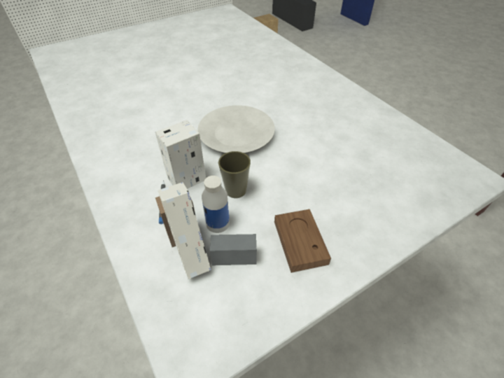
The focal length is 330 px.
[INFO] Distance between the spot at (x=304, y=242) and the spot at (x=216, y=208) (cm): 17.4
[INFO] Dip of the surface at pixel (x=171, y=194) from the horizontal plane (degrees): 22
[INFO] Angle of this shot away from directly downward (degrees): 42
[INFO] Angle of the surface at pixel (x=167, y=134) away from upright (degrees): 90
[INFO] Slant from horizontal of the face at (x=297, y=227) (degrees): 0
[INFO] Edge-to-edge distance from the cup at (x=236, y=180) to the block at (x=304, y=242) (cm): 9.2
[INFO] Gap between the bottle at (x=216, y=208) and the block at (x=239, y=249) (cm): 3.9
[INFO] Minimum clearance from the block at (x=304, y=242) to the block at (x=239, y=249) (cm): 5.1
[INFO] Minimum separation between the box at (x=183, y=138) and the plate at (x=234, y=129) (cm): 5.7
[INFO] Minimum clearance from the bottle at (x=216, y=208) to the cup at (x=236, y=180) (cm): 3.9
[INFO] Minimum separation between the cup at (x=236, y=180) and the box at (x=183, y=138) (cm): 4.2
